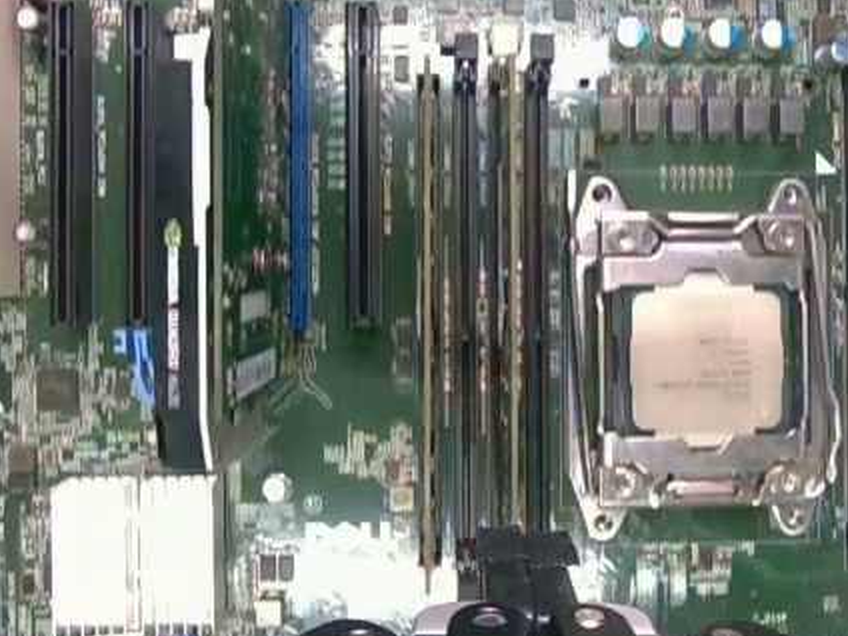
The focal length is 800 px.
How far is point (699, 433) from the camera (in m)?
0.222
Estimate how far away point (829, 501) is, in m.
0.230
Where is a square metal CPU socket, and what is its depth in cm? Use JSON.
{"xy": [701, 399], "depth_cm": 22.2}
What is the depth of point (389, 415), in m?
0.225
